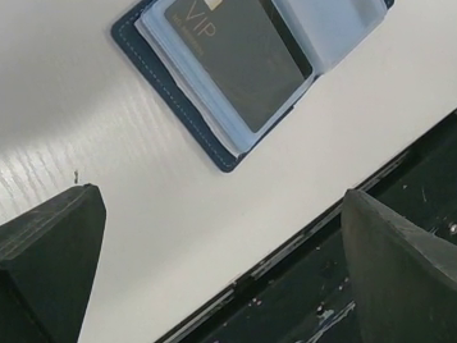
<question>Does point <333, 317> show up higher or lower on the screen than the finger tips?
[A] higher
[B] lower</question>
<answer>B</answer>
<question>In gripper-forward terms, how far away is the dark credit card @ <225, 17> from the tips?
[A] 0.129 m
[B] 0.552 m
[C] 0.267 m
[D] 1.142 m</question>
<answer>A</answer>
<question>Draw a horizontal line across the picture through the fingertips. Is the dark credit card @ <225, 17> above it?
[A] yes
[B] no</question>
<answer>A</answer>
